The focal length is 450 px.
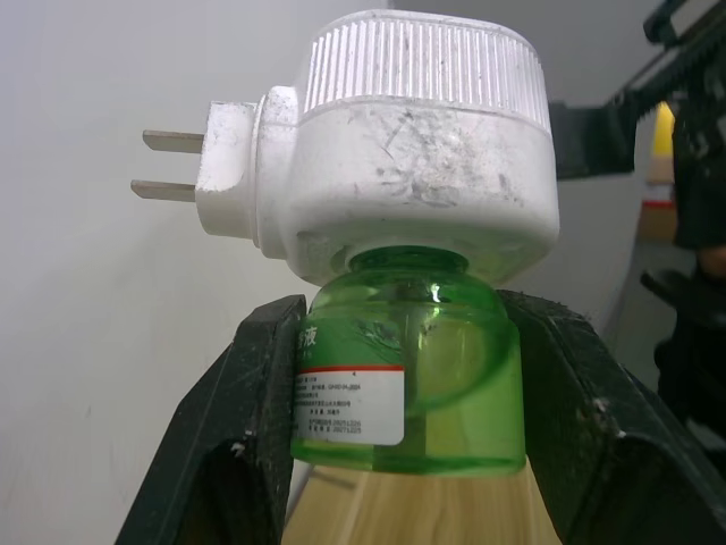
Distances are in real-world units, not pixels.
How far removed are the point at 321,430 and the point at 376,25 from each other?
2.75 inches

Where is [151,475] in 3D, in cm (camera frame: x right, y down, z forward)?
(-2.6, 2.6, 5.7)

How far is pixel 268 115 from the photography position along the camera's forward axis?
0.267 feet

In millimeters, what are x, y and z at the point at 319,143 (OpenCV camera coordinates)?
(-6, -21, 75)

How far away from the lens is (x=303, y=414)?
72 mm

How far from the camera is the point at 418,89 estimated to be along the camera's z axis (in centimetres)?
7.5

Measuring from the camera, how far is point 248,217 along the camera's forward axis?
0.287ft

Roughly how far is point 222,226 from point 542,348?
0.208 feet

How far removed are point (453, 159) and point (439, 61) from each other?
0.065 ft

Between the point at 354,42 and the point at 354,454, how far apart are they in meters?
0.068

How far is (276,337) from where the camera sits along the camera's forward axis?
73mm

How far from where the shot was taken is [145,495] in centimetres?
5.5

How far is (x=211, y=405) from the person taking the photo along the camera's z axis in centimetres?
6.3

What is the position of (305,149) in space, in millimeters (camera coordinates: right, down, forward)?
(-9, -20, 76)

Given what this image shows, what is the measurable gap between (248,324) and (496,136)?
0.164ft

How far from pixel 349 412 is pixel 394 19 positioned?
6.8 centimetres

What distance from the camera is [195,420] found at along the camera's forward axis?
0.061 meters

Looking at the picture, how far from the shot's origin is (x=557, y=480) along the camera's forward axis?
2.65 inches
